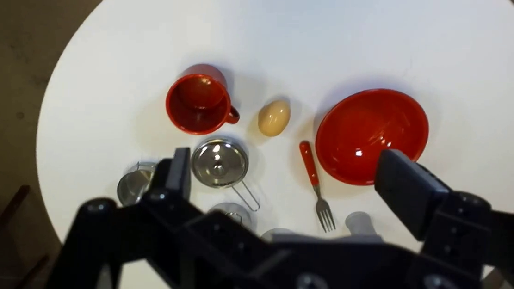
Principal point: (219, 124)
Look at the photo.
Please state where the egg is relative to the camera as three numbers (x, y, z) in inches, using axes x right, y down, z forward.
=> (3.5, -0.3, 20.7)
